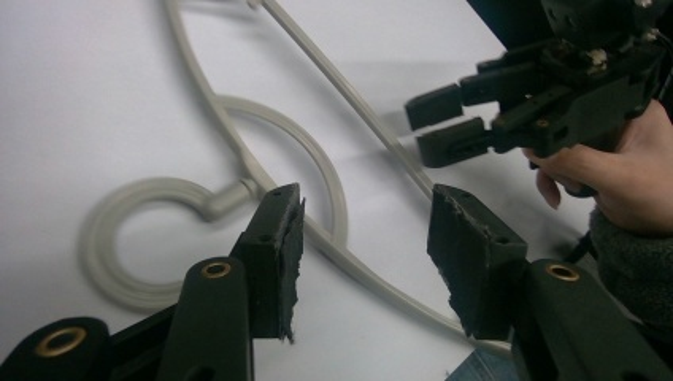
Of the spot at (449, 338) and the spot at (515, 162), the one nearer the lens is the spot at (449, 338).
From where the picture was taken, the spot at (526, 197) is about 13 in away.
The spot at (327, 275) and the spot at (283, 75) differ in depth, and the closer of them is the spot at (327, 275).
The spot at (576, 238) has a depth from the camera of 13 in.
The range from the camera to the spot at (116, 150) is 7 in.
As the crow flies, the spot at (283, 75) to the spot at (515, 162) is 10 in.
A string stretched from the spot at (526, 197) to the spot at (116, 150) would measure 13 in.
